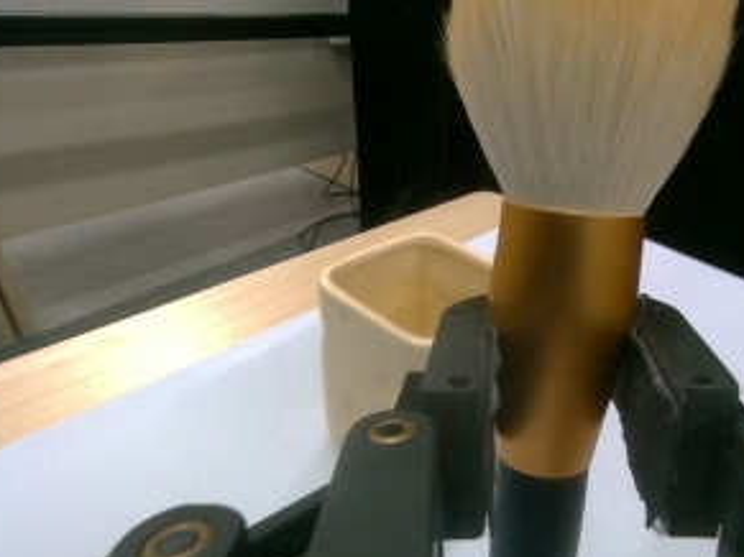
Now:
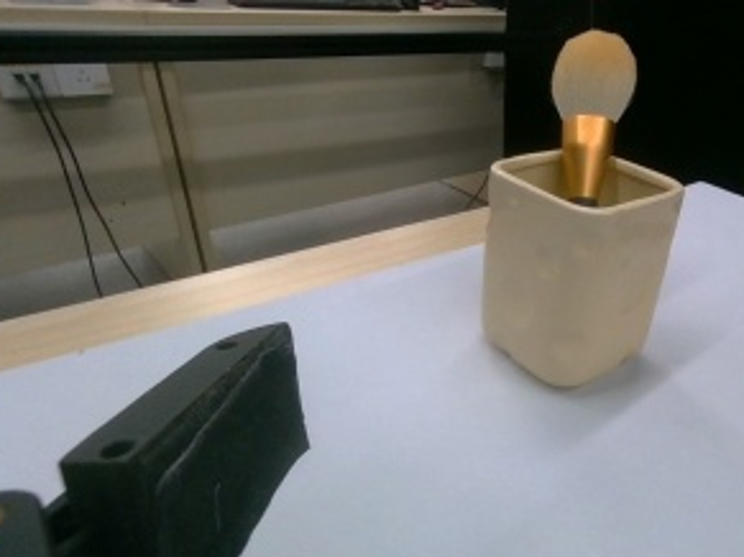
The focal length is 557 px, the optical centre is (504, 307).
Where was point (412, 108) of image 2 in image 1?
[251, 90]
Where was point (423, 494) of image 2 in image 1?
out of view
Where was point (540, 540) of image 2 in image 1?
out of view
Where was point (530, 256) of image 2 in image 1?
[368, 378]
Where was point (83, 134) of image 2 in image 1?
out of view
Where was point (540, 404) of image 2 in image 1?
hidden
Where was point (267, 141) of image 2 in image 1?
[69, 133]
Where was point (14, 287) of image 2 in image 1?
out of view
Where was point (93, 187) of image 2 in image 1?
out of view
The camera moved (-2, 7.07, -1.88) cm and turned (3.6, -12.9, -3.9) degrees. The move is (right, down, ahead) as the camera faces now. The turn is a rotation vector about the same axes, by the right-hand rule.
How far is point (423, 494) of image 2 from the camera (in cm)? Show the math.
In image 1: out of view, so can't triangulate
Depth ≈ 24.2 cm
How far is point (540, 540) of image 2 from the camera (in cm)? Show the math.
In image 1: out of view, so can't triangulate
Depth ≈ 22.7 cm
